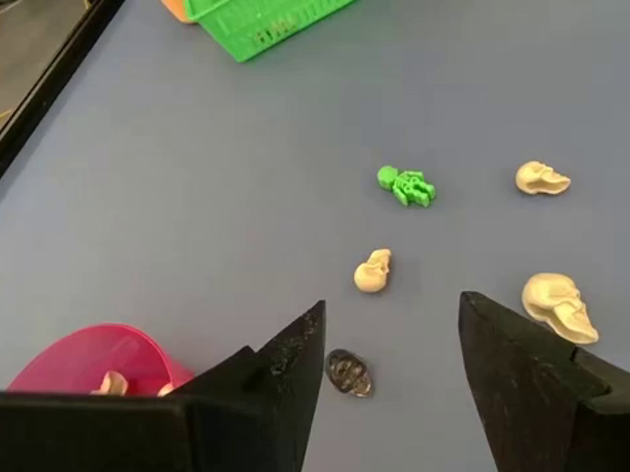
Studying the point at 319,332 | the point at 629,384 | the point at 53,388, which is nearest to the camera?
the point at 629,384

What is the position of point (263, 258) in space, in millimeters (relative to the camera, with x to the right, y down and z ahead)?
(-31, 14, 257)

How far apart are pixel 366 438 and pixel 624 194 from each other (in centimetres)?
16.7

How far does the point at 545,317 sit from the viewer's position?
0.17 meters

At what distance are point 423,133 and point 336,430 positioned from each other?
6.87 inches

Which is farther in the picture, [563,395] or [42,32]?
[42,32]

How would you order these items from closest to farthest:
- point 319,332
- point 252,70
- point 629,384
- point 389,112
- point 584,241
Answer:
point 629,384 < point 319,332 < point 584,241 < point 389,112 < point 252,70

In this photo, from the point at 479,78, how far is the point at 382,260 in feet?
0.46

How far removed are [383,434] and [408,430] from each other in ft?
0.04

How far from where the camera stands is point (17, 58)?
2.75 m

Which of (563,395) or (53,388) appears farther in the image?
(53,388)

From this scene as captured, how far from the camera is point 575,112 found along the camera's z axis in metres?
0.22

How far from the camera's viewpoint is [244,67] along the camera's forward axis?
1.189 ft

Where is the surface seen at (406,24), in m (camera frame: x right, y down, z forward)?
(0.068, -0.158, 0.313)

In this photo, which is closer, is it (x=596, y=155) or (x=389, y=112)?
(x=596, y=155)

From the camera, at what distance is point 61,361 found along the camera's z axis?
0.23m

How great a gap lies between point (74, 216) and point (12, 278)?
0.211 feet

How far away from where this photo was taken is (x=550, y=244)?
0.20m

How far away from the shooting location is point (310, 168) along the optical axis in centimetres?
27.8

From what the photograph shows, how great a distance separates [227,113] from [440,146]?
0.17m

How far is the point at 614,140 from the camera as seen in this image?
20.8cm

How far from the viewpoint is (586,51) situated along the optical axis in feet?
0.79

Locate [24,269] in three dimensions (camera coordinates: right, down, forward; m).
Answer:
(-0.224, 0.026, 0.341)
